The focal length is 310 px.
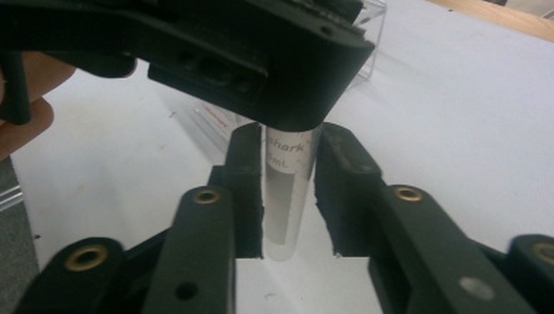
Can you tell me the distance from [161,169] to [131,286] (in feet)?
0.621

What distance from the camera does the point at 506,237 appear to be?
194mm

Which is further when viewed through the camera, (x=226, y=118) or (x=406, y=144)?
(x=226, y=118)

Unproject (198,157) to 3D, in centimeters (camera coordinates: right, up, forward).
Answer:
(-6.3, 0.0, 24.6)

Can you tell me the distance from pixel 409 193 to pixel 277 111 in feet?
0.141

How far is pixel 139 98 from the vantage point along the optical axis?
297 millimetres

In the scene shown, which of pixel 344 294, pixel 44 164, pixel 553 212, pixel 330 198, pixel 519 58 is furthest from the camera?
pixel 519 58

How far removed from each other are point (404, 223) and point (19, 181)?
0.950ft

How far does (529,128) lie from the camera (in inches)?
9.95

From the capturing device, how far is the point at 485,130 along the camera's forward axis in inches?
9.99

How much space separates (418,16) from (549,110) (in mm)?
185

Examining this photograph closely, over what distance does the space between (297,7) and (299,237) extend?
0.150 meters

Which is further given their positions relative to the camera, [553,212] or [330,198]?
[553,212]

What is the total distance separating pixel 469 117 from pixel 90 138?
0.327 m

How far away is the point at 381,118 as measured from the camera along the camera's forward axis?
0.266 meters

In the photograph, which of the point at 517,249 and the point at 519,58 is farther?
the point at 519,58

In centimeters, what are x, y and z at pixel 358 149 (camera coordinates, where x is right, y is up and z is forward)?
(2.3, 0.2, 8.6)

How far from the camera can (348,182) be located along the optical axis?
0.077 m

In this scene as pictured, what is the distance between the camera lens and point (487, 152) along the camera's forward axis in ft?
0.782

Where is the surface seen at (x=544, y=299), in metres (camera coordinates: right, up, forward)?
(0.047, -0.025, 0.056)

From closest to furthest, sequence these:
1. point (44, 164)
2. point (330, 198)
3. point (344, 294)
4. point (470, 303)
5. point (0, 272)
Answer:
point (470, 303) → point (330, 198) → point (344, 294) → point (44, 164) → point (0, 272)

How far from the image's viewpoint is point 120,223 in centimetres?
20.9

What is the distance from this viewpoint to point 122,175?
236mm
